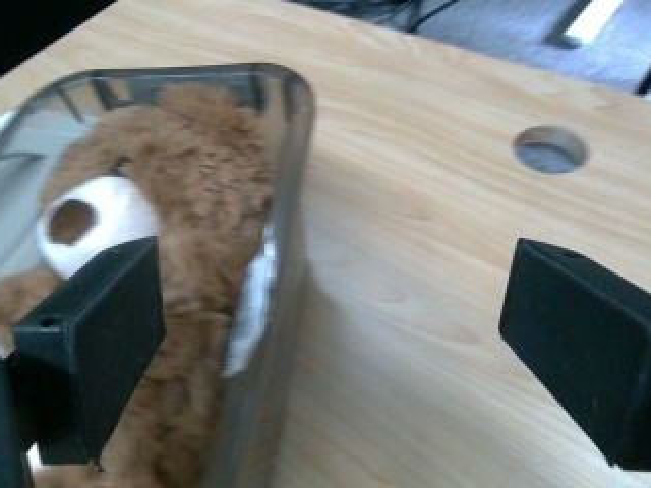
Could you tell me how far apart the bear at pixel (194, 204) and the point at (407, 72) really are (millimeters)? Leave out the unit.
287

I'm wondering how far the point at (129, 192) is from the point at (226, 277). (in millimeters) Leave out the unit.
58

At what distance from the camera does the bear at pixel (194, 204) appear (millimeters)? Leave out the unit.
200

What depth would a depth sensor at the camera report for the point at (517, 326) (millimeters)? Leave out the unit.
95

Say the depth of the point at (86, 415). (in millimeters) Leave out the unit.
63

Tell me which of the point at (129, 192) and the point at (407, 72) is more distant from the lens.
point at (407, 72)

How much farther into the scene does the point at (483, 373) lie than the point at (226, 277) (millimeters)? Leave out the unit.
62

